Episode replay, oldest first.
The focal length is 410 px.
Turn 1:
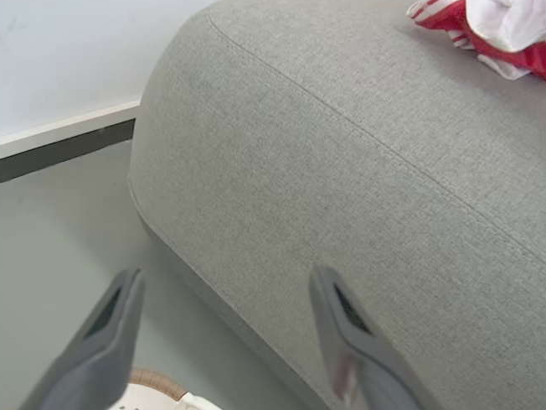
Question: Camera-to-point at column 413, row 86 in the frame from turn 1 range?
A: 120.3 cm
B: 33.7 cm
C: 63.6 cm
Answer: B: 33.7 cm

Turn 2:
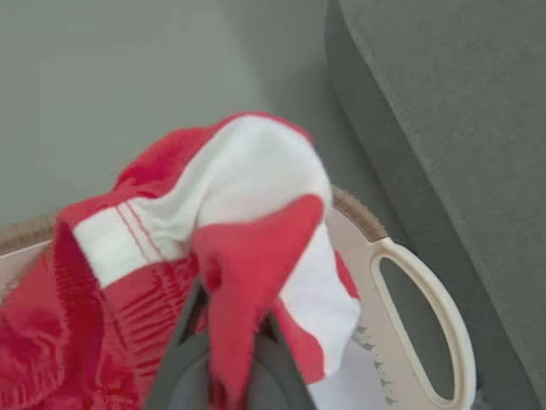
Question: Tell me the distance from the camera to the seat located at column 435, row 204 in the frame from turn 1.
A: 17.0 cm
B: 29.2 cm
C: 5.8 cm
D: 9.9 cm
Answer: B: 29.2 cm

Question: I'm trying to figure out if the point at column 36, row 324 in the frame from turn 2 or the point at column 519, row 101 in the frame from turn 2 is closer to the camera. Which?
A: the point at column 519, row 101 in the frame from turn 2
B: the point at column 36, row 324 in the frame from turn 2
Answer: B: the point at column 36, row 324 in the frame from turn 2

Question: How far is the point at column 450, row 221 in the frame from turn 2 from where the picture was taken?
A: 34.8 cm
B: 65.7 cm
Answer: A: 34.8 cm

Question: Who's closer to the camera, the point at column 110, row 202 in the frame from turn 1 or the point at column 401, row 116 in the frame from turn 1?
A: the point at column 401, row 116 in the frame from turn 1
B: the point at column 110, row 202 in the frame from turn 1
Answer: A: the point at column 401, row 116 in the frame from turn 1

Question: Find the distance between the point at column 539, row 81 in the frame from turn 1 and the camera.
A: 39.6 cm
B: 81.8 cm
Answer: A: 39.6 cm

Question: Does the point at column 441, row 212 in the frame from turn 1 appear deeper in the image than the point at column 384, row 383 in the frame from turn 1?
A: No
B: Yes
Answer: B: Yes

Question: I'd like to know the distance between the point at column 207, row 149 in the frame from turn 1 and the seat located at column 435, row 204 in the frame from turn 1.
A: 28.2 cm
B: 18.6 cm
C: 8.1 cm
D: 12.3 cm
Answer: B: 18.6 cm

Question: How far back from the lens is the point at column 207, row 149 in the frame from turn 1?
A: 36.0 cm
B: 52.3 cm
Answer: A: 36.0 cm

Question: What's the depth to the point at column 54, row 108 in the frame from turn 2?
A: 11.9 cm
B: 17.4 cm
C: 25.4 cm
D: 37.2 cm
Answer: D: 37.2 cm

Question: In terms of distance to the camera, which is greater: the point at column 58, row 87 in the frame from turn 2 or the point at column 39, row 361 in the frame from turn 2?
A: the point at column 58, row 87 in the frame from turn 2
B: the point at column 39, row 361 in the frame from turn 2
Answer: A: the point at column 58, row 87 in the frame from turn 2

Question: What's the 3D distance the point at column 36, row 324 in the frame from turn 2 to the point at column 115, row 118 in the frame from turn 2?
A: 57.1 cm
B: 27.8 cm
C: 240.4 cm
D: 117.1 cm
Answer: B: 27.8 cm

